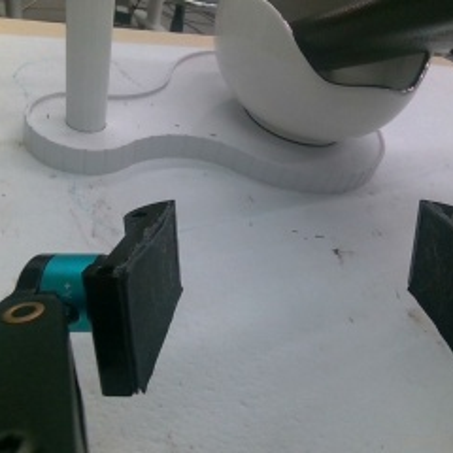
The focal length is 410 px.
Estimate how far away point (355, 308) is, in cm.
20.3
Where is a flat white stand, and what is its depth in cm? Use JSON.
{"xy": [189, 140], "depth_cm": 24.3}
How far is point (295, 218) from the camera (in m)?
0.240
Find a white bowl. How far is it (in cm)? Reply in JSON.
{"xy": [304, 89], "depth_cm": 22.5}
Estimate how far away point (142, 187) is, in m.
0.218
